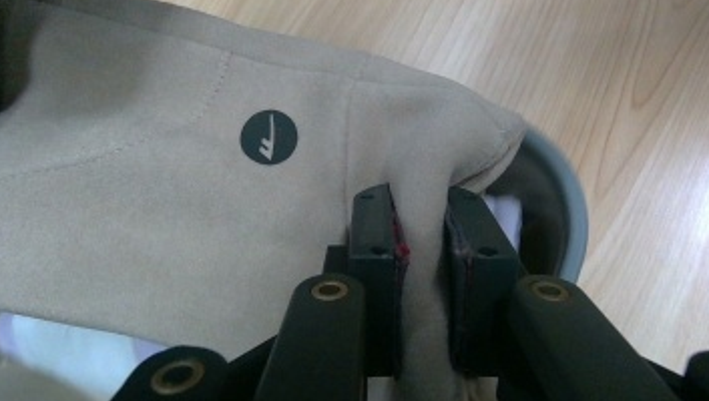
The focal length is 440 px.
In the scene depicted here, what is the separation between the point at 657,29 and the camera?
0.211 meters

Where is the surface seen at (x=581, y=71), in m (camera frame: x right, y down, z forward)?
(0.115, -0.066, 0.217)

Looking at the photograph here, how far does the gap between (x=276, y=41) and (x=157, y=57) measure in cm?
4.1

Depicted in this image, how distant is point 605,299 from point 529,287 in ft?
0.448

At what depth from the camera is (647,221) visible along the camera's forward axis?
0.185 m

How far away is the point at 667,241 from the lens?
0.591 feet

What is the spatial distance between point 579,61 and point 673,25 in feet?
0.152

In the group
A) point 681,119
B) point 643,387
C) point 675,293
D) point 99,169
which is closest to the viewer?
point 643,387

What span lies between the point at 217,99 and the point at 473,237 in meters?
0.094

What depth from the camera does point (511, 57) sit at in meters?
0.232

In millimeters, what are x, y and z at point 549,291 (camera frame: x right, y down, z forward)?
(33, 16, 73)

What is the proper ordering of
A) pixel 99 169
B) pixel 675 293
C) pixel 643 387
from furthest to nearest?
pixel 675 293 > pixel 99 169 > pixel 643 387

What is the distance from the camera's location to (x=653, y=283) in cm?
17.7

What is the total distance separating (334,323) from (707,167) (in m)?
0.201

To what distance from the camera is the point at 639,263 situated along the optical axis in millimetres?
181

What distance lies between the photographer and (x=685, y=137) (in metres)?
0.191

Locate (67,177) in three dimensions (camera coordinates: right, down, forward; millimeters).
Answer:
(-80, -6, 123)

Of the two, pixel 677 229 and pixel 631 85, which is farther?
pixel 631 85

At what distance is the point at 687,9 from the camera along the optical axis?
20.9 cm

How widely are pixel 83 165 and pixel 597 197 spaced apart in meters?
0.202

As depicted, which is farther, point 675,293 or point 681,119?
point 681,119

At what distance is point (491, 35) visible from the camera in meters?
0.240

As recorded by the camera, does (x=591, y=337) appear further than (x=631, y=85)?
No
